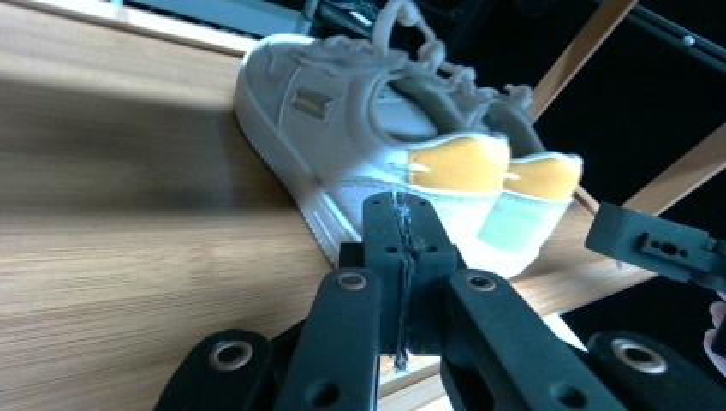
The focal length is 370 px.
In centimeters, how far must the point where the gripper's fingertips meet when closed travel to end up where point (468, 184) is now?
2.9

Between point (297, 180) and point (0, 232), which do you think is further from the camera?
point (297, 180)

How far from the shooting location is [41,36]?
166 mm

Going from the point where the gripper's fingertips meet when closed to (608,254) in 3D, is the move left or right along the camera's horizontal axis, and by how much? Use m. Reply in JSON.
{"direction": "right", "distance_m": 0.103}

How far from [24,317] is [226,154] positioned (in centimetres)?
9.4

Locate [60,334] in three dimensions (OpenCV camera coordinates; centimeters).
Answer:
(-7.6, 3.2, 9.2)

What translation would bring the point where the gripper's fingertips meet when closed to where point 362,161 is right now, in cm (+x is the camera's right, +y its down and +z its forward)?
(-1.0, -2.1, 0.1)

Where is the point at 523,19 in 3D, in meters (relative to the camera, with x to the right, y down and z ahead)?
(0.517, -0.603, 1.194)

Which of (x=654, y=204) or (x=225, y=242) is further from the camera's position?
(x=654, y=204)

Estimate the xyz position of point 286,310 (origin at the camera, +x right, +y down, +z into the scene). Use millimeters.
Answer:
(-26, 35, 125)

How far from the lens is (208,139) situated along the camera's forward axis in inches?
6.63

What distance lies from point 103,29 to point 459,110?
0.185 meters

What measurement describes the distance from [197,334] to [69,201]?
0.061 metres

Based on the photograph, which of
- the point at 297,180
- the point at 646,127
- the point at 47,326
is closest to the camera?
the point at 47,326

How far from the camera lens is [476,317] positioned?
6.1 centimetres

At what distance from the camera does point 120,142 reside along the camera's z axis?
0.144 meters

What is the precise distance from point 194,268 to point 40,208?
48 millimetres

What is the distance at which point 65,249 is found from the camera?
4.22 inches

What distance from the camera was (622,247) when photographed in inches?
6.61

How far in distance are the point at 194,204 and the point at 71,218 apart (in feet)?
0.122

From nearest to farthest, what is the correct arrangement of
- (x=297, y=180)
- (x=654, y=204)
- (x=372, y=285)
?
(x=372, y=285) → (x=297, y=180) → (x=654, y=204)

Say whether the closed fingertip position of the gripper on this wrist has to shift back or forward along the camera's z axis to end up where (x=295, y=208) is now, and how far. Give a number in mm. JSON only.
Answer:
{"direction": "forward", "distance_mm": 49}

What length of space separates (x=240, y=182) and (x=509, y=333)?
0.424 feet

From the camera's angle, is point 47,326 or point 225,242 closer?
point 47,326

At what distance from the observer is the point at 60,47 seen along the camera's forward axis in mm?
167

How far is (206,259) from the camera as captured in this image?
0.411 feet

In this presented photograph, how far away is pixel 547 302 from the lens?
0.632 ft
